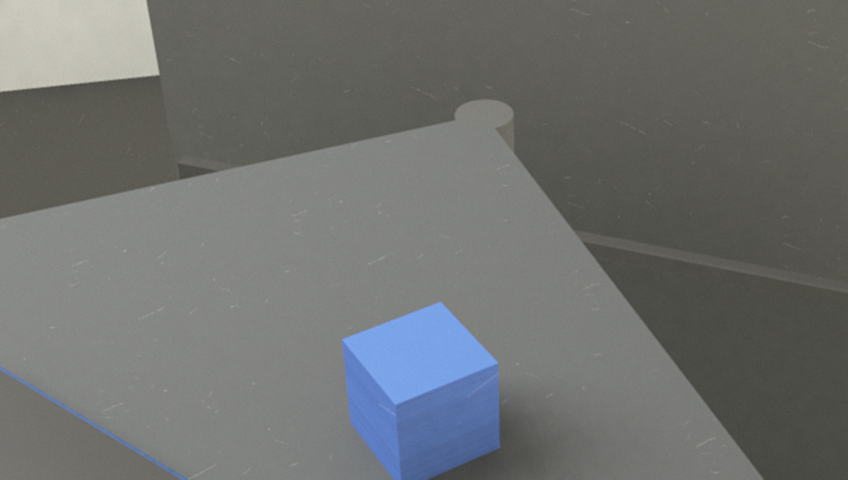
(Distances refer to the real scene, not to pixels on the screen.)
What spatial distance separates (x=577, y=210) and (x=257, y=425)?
57.0 centimetres

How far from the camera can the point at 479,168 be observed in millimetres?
459

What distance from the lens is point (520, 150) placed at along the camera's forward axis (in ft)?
2.956

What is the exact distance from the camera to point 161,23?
0.960m

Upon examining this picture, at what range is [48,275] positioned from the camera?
16.60 inches

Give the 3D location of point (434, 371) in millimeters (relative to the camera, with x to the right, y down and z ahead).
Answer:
(3, 32, 334)

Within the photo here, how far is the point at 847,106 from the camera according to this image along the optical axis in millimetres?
794

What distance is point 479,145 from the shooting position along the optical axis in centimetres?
47.1

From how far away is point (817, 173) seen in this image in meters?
0.826

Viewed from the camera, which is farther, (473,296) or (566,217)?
(566,217)

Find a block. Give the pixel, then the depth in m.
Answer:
[422, 393], 0.328 m

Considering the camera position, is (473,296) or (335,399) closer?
(335,399)

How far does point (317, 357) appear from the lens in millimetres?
384

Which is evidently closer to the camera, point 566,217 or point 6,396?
point 6,396

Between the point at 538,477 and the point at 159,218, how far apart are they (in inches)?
6.49

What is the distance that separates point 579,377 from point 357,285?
0.249ft

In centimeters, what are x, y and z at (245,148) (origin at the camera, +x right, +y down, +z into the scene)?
(-12.8, -6.6, 99.5)

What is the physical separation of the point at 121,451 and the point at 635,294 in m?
0.401
